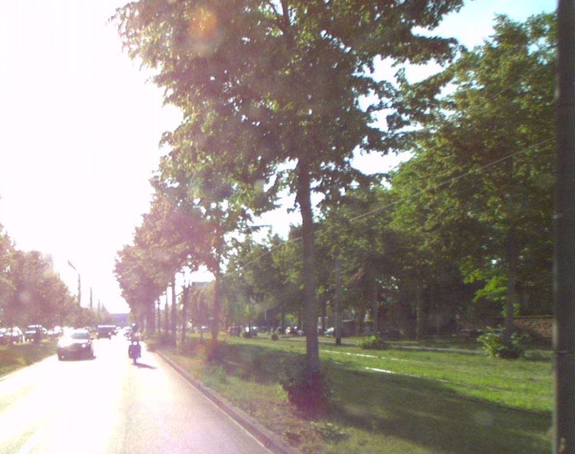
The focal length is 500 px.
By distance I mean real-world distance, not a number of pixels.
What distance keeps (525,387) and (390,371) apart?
168 inches

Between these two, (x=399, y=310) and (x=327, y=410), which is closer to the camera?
(x=327, y=410)

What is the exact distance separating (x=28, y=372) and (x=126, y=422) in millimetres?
11617

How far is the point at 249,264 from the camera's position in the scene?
161 ft

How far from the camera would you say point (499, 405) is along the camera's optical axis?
10.3 meters

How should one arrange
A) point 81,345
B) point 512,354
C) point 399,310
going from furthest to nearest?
point 399,310, point 81,345, point 512,354

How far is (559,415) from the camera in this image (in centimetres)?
401

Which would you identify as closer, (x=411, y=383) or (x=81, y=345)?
(x=411, y=383)

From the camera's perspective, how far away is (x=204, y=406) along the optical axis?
9.87 m

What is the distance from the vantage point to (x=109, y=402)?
10085 mm

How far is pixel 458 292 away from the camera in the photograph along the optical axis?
76.0 meters

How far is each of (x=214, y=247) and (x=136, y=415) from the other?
9175 mm

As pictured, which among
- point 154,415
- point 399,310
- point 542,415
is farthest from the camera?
point 399,310

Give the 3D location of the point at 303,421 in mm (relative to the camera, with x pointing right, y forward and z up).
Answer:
(236, 7819, -3004)

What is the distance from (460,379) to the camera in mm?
14971

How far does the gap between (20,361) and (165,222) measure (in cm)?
1059

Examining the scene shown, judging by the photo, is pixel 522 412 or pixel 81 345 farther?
pixel 81 345

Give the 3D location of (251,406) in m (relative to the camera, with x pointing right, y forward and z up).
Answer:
(-0.63, 8.87, -3.19)

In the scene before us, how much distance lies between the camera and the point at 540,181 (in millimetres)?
20971

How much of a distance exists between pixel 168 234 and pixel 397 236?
53.3 feet

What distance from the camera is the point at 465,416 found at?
30.0 ft

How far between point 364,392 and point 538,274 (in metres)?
43.4

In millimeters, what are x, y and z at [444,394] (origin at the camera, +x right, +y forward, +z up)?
(3246, 11976, -3695)
